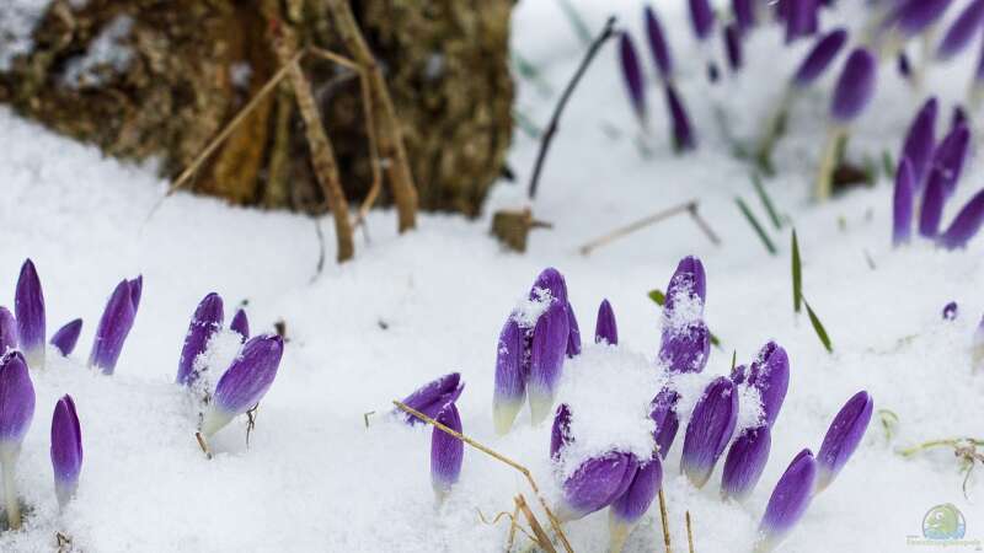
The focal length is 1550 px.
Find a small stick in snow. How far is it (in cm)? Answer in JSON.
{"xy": [563, 102], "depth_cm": 67.1}
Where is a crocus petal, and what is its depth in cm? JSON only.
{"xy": [547, 359], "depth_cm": 46.0}
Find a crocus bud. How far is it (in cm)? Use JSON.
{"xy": [709, 430], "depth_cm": 44.9}
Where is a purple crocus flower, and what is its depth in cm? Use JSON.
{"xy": [65, 449], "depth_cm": 42.4}
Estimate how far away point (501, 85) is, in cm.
76.0
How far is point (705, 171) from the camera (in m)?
0.85
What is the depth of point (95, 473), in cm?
44.3
